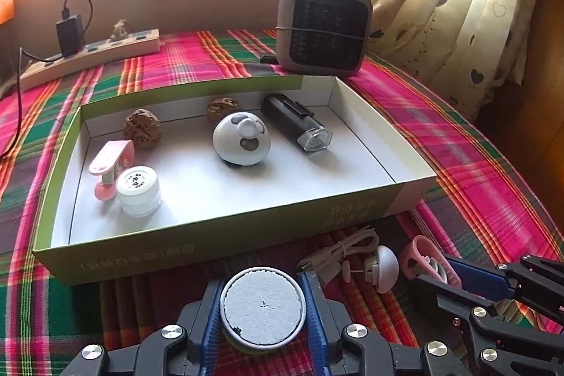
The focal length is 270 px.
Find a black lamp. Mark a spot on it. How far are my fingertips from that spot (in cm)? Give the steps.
Where the fingertips would meet: at (261, 281), depth ≈ 13.1 cm
Black lamp: at (298, 122), depth ≈ 20.0 cm
Ahead = object depth - fingertip depth = 20.0 - 13.1 = 6.9 cm
Right of the fingertips ≈ 2.8 cm
Down from the fingertips ≈ -10.2 cm
Straight-line distance = sqrt(ahead^2 + right^2 + down^2) = sqrt(6.9^2 + 2.8^2 + (-10.2)^2) = 12.6 cm
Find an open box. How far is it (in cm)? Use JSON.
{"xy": [183, 239], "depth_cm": 11.9}
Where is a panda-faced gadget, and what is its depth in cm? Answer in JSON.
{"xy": [241, 139], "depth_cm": 18.3}
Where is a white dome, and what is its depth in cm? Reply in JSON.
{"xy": [386, 268], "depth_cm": 12.5}
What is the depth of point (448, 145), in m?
0.26
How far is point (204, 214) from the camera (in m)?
0.16
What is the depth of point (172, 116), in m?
0.22
